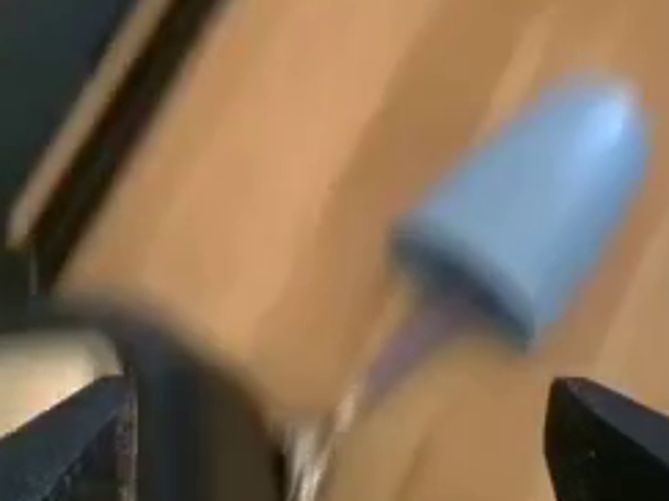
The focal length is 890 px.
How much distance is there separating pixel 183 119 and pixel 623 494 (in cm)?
38.4

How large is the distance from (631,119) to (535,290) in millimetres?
91

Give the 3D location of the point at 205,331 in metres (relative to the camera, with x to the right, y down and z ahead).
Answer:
(-0.062, 0.038, 0.419)

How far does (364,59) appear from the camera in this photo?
1.489 ft

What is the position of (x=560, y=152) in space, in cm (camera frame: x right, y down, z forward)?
(9.1, -4.0, 37.1)

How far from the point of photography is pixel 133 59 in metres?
0.441

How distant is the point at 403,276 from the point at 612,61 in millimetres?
150

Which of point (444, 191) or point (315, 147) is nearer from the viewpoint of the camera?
point (444, 191)

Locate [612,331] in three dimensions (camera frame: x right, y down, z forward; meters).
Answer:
(0.124, 0.037, 0.414)

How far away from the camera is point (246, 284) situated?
0.424 metres

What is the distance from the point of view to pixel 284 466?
1.310ft

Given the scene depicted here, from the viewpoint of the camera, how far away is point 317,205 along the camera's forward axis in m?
0.434

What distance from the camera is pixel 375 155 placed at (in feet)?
1.443

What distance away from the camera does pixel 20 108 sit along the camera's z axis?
4.528ft

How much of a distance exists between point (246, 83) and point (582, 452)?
377 mm

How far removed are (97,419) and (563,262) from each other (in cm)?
29.5

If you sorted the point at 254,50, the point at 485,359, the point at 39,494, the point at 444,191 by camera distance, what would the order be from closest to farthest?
the point at 39,494
the point at 444,191
the point at 485,359
the point at 254,50

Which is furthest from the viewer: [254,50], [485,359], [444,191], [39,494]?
[254,50]

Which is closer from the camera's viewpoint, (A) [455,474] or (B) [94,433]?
(B) [94,433]

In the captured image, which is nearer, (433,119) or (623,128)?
(623,128)

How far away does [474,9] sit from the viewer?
0.459 meters

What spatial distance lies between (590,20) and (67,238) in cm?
28.1

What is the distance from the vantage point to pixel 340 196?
435 millimetres
